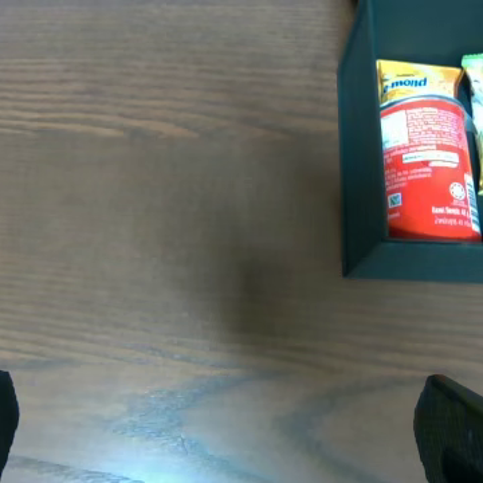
Q1. Left or right: which lateral move takes the gripper away from the box at <425, 26>?
A1. Left.

Q2. Is the gripper's fingertip position past the box at <425, 26> after moving 20cm forward? (Y/N)
A2. N.

